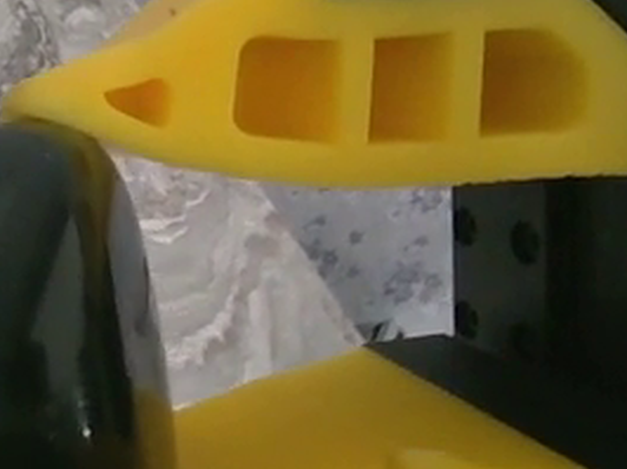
### distance camera the charging case at (29,392)
Report lengths in m. A rough figure will do. Number only.
0.07

### If I'm looking through this camera, how far away is point (446,126)? Report lengths in m. A rough figure will do. Number only.
0.09

### Less than 0.1 meters from the camera: is that where point (515,406) is? (Y/N)
N.

### Given point (408,408) and point (93,385), return the one farther from the camera.
point (408,408)

### Okay, point (503,255) versus point (74,423): which one's closer to the camera?
point (74,423)

